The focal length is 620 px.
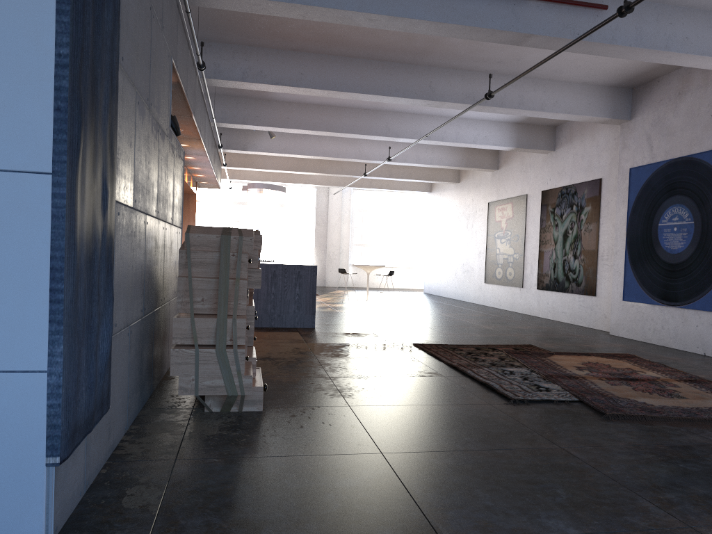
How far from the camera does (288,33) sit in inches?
314

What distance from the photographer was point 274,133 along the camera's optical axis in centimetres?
1431

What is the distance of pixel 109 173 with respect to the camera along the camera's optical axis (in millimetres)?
2792

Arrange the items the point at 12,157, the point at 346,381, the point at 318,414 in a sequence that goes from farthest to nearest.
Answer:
1. the point at 346,381
2. the point at 318,414
3. the point at 12,157

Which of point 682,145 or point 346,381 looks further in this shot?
point 682,145

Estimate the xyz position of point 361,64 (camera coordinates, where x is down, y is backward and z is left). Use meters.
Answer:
(-3.11, -8.86, 0.30)

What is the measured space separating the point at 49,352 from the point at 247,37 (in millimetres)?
6947

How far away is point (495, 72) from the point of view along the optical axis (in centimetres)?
927

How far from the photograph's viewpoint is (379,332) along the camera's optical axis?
9265mm

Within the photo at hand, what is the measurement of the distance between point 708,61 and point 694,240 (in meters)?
2.44

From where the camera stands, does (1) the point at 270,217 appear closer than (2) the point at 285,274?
No

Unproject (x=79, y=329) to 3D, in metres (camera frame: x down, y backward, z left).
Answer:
(0.19, -2.39, 1.17)

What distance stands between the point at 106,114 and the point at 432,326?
318 inches

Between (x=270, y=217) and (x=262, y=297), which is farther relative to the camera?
(x=270, y=217)

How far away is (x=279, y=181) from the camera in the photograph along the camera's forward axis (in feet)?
65.7

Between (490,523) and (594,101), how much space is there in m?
8.58

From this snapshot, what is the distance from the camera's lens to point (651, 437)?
3994mm

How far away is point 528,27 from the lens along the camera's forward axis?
249 inches

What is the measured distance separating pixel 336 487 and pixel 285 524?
1.50 ft

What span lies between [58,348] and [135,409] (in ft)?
6.24

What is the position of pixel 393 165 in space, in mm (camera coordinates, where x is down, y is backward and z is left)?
(-3334, -17909, -316)

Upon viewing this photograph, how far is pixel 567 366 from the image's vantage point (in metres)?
6.53

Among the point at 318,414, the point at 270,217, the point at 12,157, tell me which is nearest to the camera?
the point at 12,157
